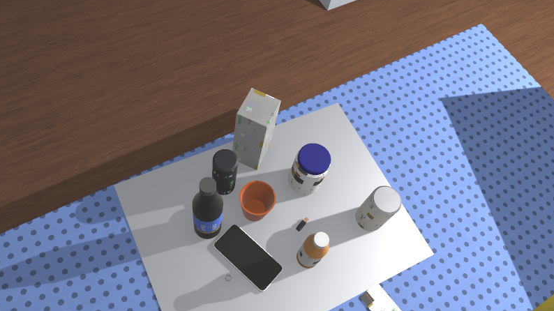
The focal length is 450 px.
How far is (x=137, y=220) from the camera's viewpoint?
969 mm

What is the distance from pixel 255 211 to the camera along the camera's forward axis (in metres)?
1.012

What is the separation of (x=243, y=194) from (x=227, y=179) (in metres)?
0.058

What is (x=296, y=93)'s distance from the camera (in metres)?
2.027

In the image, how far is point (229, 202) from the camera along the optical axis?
1.018m

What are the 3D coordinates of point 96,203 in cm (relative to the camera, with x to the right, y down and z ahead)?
(-39.6, 10.7, 97.5)

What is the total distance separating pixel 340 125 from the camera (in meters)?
1.157

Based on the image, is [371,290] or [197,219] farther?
[371,290]

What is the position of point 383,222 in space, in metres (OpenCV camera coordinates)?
(0.232, 0.146, 0.973)

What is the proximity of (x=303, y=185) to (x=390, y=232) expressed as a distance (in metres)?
0.238

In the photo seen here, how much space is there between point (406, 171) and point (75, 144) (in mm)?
1298

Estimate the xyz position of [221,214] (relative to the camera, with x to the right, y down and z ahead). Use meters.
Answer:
(-0.111, 0.118, 0.887)

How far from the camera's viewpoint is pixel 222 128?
6.197 feet

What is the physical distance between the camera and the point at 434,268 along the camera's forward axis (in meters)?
1.016

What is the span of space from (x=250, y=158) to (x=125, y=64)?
119.3cm

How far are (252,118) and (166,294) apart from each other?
1.317ft

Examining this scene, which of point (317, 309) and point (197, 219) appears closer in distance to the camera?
point (197, 219)

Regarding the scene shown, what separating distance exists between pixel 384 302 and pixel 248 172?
1.384ft

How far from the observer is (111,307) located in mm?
885

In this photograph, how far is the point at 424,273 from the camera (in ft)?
3.306
